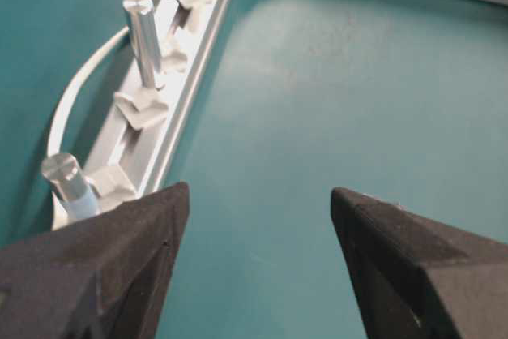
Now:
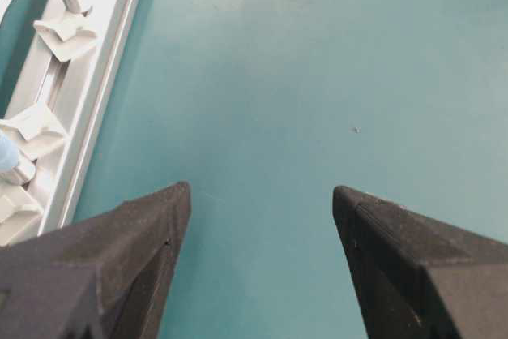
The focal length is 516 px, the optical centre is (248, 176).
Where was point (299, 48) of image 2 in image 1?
[344, 128]
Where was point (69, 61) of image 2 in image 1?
[141, 129]
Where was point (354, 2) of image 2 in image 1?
[394, 90]
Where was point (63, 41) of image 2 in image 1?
[139, 111]
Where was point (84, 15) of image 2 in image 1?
[158, 90]
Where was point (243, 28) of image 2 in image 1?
[293, 109]
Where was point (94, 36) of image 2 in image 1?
[166, 108]
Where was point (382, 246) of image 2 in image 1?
on the gripper
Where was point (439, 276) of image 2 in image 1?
on the gripper
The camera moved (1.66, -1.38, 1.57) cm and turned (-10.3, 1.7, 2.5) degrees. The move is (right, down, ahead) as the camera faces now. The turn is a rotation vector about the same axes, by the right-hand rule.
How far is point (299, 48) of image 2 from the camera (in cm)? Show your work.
Match in image 1: (344, 128)
Lens distortion: small
Without the rotation = (344, 128) rotated by (10.3, -1.7, -2.5) degrees = (327, 28)
Parallax in x = 327 - 299 = 28 px
Pixels from centre = 327 - 248 = 79 px
Depth = (focal length * move right - pixels from centre * move ahead) / parallax = (516 * 1.66 - 79 * 1.57) / 28 = (856.56 - 124.03) / 28 = 732.53 / 28 = 26.2 cm
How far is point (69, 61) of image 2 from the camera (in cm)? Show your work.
Match in image 1: (141, 129)
Lens distortion: small
Without the rotation = (141, 129) rotated by (10.3, -1.7, -2.5) degrees = (117, 38)
Parallax in x = 117 - 69 = 48 px
Pixels from centre = 117 - 248 = -131 px
Depth = (focal length * move right - pixels from centre * move ahead) / parallax = (516 * 1.66 - (-131) * 1.57) / 48 = (856.56 - (-205.67)) / 48 = 1062.23 / 48 = 22.1 cm
